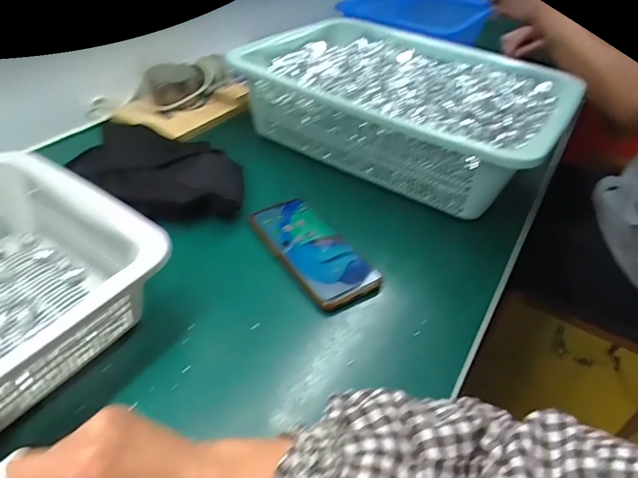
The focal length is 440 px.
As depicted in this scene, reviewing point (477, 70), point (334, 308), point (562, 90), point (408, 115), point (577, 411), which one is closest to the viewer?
point (334, 308)

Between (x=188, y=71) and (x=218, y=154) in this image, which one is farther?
(x=188, y=71)

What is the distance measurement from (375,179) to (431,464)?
39.7 centimetres

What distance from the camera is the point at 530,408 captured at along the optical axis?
174.2cm

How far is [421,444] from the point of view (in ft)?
0.897

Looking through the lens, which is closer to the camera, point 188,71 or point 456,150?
point 456,150

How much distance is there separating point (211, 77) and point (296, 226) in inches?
13.76

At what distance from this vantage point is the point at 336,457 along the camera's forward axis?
266 mm

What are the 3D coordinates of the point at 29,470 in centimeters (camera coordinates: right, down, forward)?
(-13.7, 10.9, 21.0)

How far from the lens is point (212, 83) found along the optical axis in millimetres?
719

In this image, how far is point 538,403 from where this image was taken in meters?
1.729

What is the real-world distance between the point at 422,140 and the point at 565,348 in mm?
1297

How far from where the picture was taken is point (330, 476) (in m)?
0.257

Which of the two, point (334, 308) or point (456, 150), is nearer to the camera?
point (334, 308)

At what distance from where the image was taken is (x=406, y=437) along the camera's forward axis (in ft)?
0.933

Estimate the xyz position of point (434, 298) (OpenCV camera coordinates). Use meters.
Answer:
(0.176, 0.091, 0.675)

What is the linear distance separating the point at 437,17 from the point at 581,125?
0.524 metres

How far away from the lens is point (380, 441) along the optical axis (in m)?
0.277

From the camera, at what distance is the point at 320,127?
60.3cm

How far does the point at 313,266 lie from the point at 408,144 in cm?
18.2

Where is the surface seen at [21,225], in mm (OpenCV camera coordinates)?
(-310, -14, 462)

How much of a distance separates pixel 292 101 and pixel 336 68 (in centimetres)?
8.7

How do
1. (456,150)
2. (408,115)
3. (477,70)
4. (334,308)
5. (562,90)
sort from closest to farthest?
(334,308) < (456,150) < (408,115) < (562,90) < (477,70)
